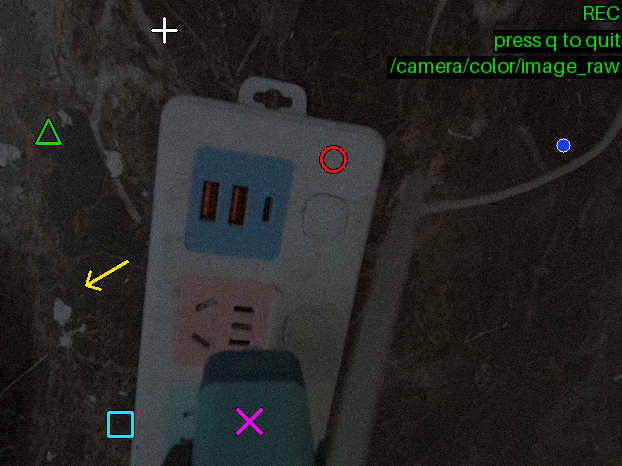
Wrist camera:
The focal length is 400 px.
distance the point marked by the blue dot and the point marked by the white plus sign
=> roughly 17.9 cm
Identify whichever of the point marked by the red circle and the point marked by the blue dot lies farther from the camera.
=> The point marked by the blue dot is further.
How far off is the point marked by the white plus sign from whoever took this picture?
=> Around 14.3 cm.
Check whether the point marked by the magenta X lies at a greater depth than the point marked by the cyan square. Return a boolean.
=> false
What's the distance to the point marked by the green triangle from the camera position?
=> Looks like 14.0 cm.
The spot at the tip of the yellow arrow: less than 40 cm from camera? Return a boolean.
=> true
